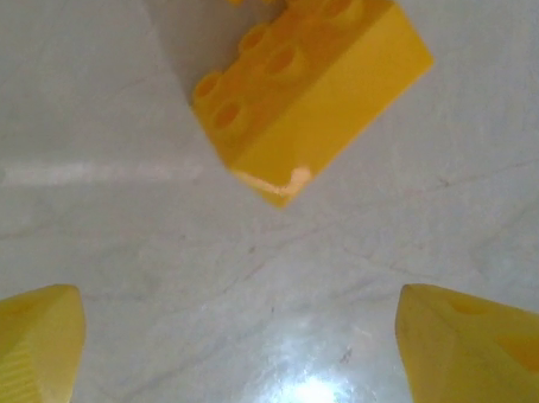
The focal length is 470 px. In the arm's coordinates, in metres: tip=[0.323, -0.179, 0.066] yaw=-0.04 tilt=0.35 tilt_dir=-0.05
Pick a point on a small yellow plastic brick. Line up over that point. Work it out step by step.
Small yellow plastic brick: pixel (309, 90)
Going straight down, the gripper lands at: (181, 188)
Gap right in the image ≈ 0.019 m
Gap up in the image ≈ 0.039 m
Image right, in the arm's axes = (cos(yaw), sin(yaw)) = (cos(-0.04), sin(-0.04)) = (0.999, -0.040)
Image up, in the arm's axes = (-sin(yaw), cos(yaw)) = (0.040, 0.999)
Move = gap right * image right + gap up * image up = 0.019 * (0.999, -0.040) + 0.039 * (0.040, 0.999) = (0.021, 0.038) m
Target = tip + move = (0.323, -0.179) + (0.021, 0.038) = (0.344, -0.141) m
Length of the move = sqrt(0.021^2 + 0.038^2) = 0.043 m
Lined up before moving (within 0.02 m)? 0.043 >= 0.02, so no
